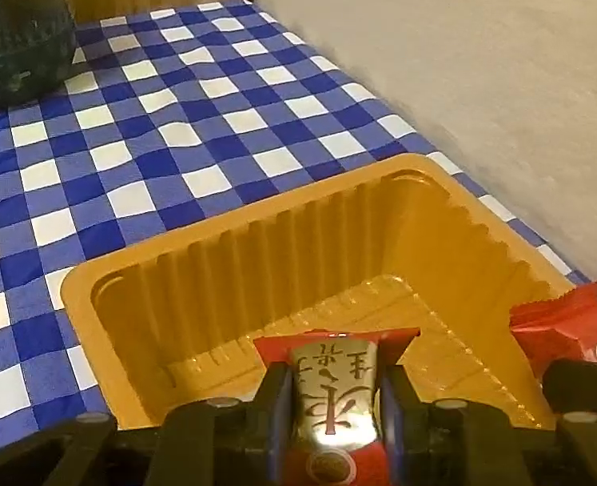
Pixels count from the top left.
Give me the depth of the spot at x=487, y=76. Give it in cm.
39.9 cm
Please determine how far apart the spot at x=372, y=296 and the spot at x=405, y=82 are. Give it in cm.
21.5 cm
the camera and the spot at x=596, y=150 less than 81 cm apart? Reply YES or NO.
YES
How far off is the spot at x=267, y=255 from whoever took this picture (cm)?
30.5 cm
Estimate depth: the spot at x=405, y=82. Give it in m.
0.478 m
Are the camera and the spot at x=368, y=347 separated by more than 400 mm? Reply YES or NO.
NO
